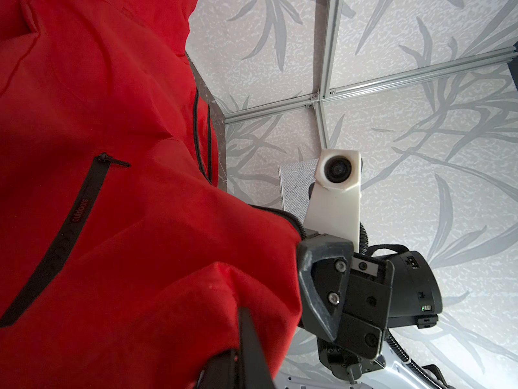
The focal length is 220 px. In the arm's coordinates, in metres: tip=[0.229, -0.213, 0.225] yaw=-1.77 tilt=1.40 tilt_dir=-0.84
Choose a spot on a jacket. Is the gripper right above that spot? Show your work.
Jacket: pixel (61, 100)
Where the gripper would land: (235, 320)
Offset right in the image ≈ -0.002 m
Offset up in the image ≈ 0.171 m
Image right, in the arm's axes = (cos(yaw), sin(yaw)) = (cos(-1.77), sin(-1.77)) = (-0.198, -0.980)
Image up, in the arm's axes = (-sin(yaw), cos(yaw)) = (0.980, -0.198)
Move = offset right × image right + offset up × image up = -0.002 × (-0.198, -0.980) + 0.171 × (0.980, -0.198) = (0.168, -0.032) m
Target = tip + move = (0.229, -0.213) + (0.168, -0.032) = (0.397, -0.245) m
Length of the move = √(0.168² + (-0.032)²) = 0.171 m
Lined up (within 0.02 m)? 0.171 ≥ 0.02, so no
